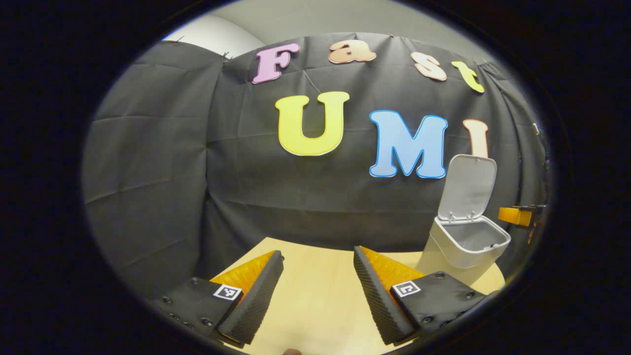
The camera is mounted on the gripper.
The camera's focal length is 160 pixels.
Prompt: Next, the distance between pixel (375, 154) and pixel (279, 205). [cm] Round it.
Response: 57 centimeters.

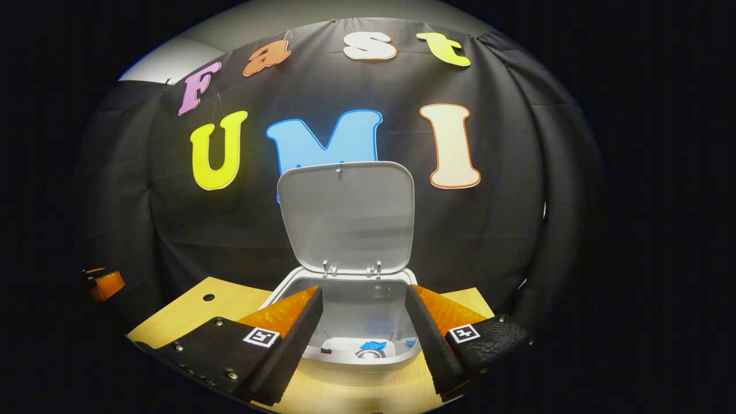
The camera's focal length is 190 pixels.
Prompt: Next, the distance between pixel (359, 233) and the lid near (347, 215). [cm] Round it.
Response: 4 centimeters.

